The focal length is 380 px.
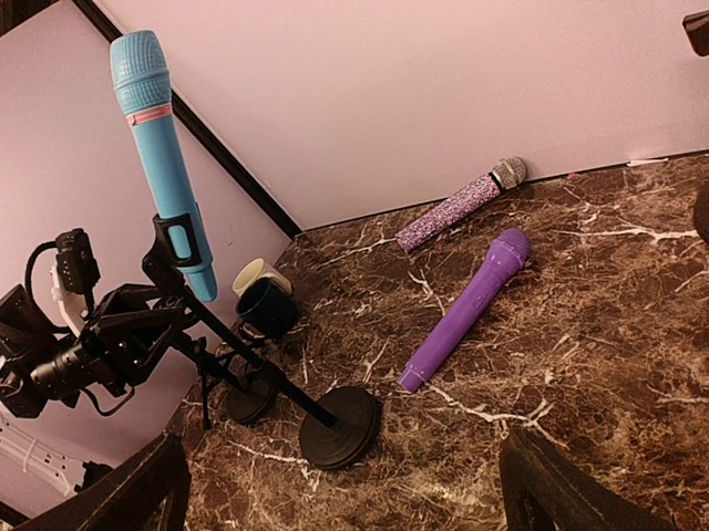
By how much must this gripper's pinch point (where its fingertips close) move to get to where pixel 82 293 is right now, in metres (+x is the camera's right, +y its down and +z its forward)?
(-0.224, -0.029, 0.178)

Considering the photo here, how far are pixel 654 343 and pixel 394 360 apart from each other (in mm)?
307

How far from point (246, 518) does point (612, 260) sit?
55.1cm

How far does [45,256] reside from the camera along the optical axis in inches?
24.77

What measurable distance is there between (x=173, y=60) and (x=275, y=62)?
30.7 centimetres

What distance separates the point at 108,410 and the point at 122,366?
55.7 cm

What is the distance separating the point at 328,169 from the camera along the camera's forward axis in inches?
31.20

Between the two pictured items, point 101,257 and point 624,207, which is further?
point 101,257

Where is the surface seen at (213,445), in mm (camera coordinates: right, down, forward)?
(-223, 305, 573)

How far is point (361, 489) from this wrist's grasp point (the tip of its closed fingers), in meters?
0.326

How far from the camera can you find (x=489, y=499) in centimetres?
27.3

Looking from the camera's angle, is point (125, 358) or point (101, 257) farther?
point (101, 257)

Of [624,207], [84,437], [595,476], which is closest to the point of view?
[595,476]

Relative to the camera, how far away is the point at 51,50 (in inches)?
24.35

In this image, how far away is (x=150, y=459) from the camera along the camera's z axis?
7.6 centimetres

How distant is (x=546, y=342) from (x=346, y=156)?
532 millimetres

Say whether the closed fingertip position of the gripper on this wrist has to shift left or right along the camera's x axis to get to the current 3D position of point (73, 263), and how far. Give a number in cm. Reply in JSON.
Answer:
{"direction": "left", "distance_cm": 22.5}

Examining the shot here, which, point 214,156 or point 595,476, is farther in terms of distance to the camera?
point 214,156

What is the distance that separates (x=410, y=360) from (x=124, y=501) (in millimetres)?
379

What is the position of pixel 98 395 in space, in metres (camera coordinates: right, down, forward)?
(-0.528, 0.277, 0.666)

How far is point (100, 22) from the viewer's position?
67.3 centimetres

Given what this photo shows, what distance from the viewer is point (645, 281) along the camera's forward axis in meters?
0.308

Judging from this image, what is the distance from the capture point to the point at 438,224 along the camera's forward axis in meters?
0.582

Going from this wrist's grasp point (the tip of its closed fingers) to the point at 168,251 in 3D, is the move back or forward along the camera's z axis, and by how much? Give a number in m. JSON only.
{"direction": "forward", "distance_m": 0.209}

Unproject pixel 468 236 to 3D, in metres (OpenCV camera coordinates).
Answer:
(0.186, -0.046, 0.551)

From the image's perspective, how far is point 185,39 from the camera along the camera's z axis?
0.662m

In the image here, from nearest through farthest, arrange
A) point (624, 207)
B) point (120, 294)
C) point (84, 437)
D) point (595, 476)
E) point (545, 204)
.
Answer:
1. point (595, 476)
2. point (120, 294)
3. point (624, 207)
4. point (545, 204)
5. point (84, 437)
